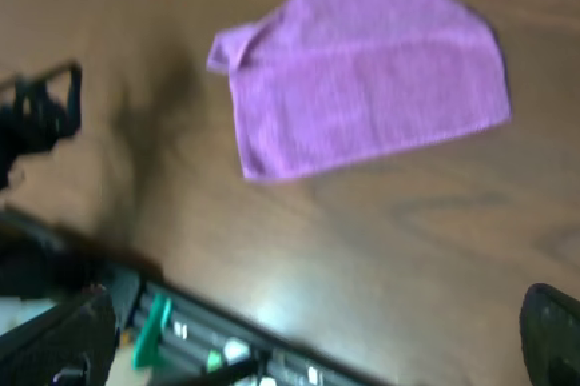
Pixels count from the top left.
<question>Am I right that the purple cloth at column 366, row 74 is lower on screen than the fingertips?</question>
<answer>No.</answer>
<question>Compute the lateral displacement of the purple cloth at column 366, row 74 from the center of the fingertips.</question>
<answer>Right 5.9cm.</answer>
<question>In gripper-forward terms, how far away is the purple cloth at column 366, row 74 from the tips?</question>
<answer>41.0cm.</answer>
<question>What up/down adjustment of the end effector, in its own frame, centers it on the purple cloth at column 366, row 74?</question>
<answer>Down 4.3cm.</answer>
